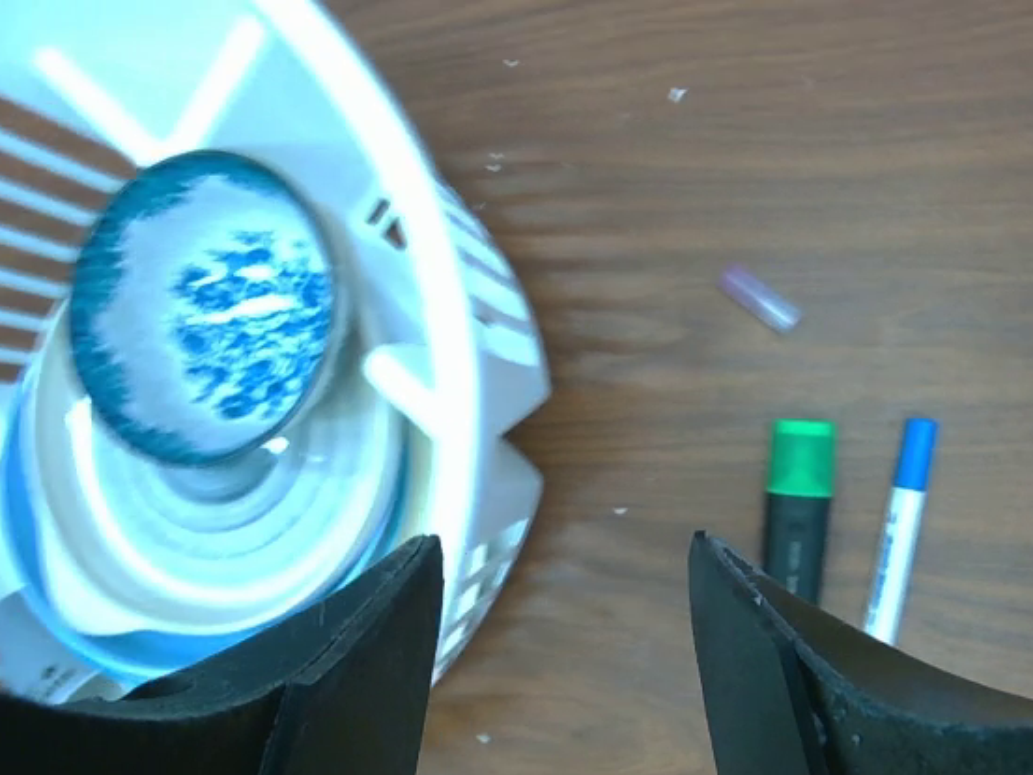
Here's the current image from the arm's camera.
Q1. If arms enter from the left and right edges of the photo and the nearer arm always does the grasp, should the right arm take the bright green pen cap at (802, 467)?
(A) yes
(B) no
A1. A

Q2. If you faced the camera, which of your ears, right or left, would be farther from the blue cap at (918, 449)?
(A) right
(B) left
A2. A

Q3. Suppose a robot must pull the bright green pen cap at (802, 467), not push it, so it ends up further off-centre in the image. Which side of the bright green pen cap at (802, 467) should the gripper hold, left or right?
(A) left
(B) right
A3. B

